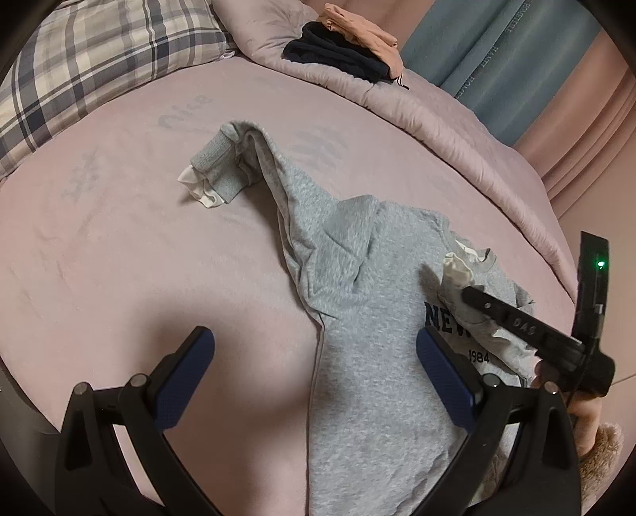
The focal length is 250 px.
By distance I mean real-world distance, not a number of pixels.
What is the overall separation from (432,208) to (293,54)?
0.48 meters

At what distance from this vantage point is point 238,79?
387 millimetres

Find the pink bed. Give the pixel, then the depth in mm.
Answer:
(119, 258), 167 mm

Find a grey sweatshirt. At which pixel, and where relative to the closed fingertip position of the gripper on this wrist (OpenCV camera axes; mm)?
(358, 318), offset (38, 17, 87)

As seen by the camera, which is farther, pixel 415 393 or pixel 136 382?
pixel 415 393

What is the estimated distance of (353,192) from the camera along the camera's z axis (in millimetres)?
319

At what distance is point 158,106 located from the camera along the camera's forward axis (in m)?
0.27

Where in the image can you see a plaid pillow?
[99, 52]

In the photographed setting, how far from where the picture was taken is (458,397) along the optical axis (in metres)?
0.07

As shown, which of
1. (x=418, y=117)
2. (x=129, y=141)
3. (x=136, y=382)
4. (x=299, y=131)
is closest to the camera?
(x=136, y=382)

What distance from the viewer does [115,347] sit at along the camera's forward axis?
0.13 metres

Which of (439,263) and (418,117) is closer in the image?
(439,263)

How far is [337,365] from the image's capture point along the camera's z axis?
0.603ft

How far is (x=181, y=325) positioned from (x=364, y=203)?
8.14 inches

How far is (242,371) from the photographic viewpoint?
16.6cm

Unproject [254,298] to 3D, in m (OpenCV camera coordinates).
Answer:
(-0.052, 0.031, 0.200)

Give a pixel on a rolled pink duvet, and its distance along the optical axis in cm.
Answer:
[417, 111], 48.1 cm

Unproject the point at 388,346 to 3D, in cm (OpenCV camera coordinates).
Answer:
(6.7, 8.0, 21.4)

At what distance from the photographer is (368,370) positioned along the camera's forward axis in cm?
19.1

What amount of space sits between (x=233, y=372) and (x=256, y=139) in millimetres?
183

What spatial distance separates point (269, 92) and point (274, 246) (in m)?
0.36
